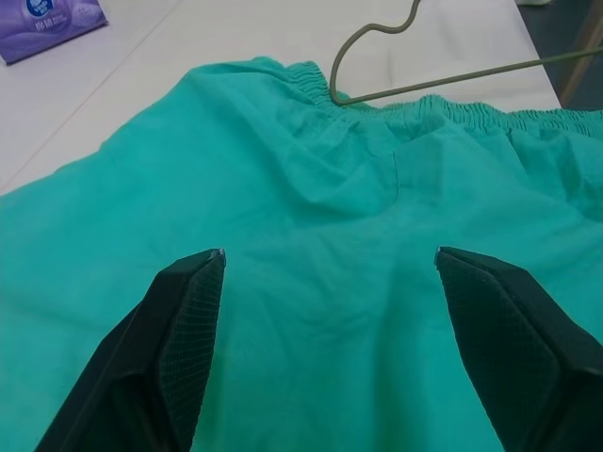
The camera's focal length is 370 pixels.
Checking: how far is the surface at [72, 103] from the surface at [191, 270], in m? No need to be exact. About 0.32 m apart.
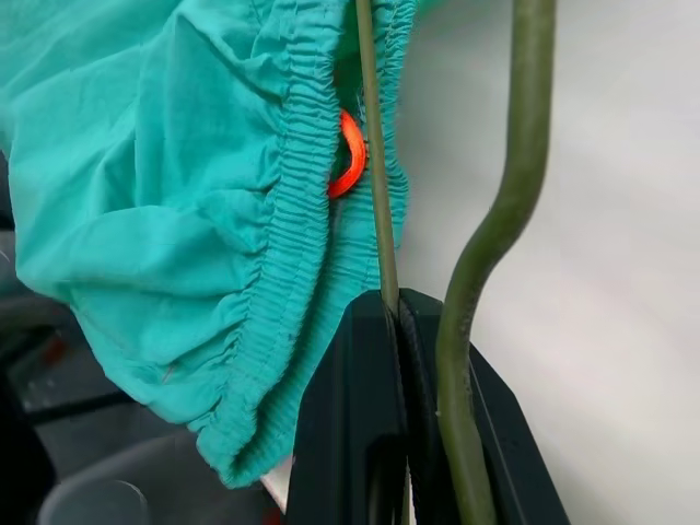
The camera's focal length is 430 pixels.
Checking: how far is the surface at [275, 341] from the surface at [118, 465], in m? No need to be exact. About 0.27 m apart.
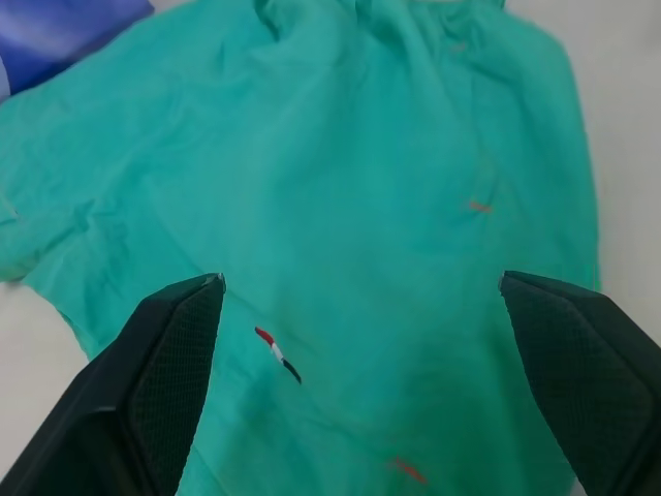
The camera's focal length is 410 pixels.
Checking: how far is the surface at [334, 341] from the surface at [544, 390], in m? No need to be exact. About 0.08 m apart.
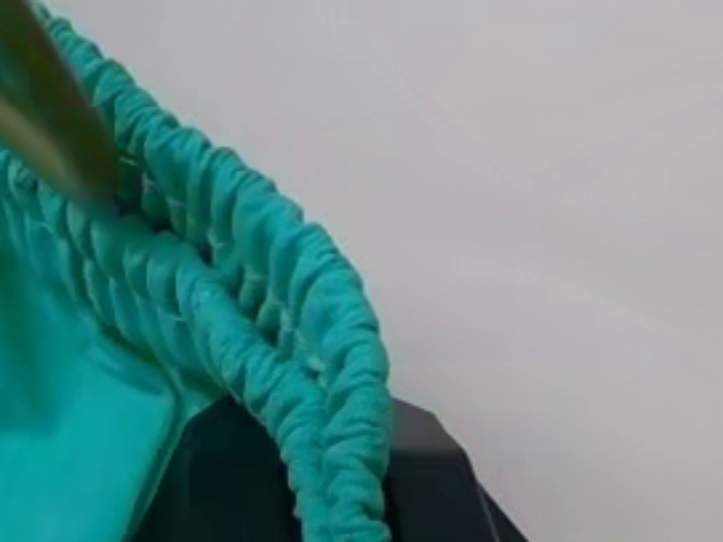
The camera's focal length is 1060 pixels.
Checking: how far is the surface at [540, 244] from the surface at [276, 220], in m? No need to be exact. About 0.14 m apart.
